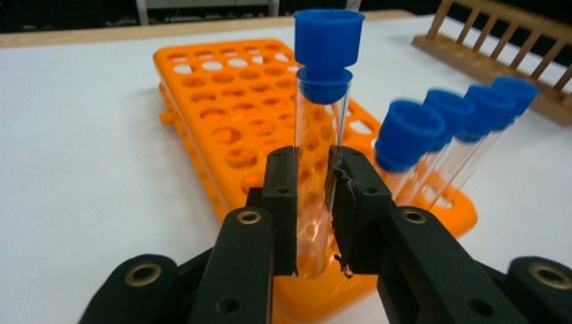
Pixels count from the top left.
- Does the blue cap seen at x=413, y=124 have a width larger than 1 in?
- No
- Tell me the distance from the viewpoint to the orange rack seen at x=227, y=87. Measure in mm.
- Roughly 220 mm.
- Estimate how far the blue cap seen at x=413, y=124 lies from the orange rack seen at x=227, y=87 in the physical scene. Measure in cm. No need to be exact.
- Best guess: 16 cm.
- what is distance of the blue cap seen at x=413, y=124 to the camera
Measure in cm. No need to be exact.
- Roughly 9 cm.
